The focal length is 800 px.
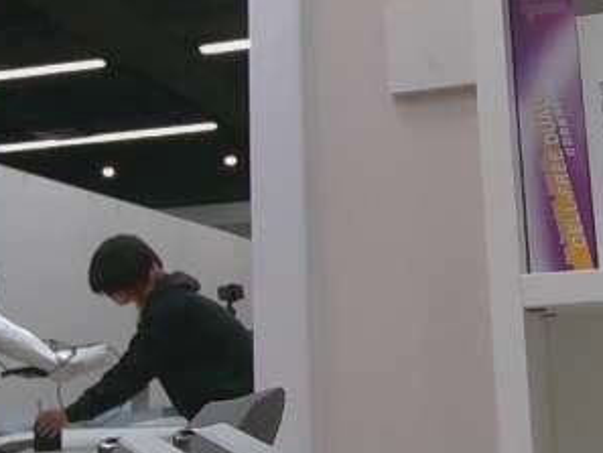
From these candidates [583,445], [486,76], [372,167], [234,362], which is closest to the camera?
[486,76]

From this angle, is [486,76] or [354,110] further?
[354,110]

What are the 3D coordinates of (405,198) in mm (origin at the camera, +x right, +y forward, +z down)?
(93, 708, -26)

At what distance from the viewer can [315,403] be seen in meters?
0.705

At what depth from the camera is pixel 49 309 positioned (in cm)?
473.4

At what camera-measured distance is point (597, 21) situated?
0.487 m

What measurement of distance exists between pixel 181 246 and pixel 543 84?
5.547 meters

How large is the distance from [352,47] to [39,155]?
276.24 inches

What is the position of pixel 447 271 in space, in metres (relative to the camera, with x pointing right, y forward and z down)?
(0.127, 0.686, 0.039)

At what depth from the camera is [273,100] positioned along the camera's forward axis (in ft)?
2.463

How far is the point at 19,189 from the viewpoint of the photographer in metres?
4.698

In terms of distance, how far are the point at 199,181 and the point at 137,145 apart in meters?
0.682

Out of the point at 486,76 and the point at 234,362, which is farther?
the point at 234,362

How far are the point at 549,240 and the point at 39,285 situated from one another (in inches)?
178.12

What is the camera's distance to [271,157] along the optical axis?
0.745 m

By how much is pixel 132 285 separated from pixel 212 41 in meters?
3.524

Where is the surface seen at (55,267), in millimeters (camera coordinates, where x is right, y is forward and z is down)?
(-1386, 4842, 231)

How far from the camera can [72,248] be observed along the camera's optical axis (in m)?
4.985

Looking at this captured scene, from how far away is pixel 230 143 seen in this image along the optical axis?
6797 millimetres

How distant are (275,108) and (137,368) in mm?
2348

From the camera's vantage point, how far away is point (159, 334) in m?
2.933

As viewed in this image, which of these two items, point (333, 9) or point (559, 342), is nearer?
point (559, 342)

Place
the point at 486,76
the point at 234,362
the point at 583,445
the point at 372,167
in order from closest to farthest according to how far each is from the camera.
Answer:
1. the point at 486,76
2. the point at 583,445
3. the point at 372,167
4. the point at 234,362
